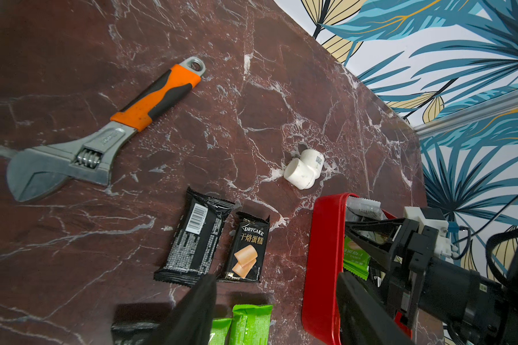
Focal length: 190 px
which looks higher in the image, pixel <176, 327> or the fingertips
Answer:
The fingertips are higher in the image.
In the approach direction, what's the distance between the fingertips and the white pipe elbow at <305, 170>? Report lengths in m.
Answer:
Projected onto the approach axis, the distance from the fingertips to the white pipe elbow at <305, 170> comes to 0.185m.
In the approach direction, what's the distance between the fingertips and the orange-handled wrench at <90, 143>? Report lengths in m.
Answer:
Projected onto the approach axis, the distance from the fingertips to the orange-handled wrench at <90, 143> comes to 0.097m.
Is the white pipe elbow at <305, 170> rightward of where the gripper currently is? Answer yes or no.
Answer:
Yes
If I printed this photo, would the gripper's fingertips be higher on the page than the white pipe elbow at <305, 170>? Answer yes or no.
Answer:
No.
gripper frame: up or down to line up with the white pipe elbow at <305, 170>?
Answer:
To aim directly at the white pipe elbow at <305, 170>, the end effector must shift, in its own frame, down.
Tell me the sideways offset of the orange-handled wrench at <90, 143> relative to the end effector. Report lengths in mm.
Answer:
Relative to the jaws, the side-to-side position of the orange-handled wrench at <90, 143> is 160mm to the left.
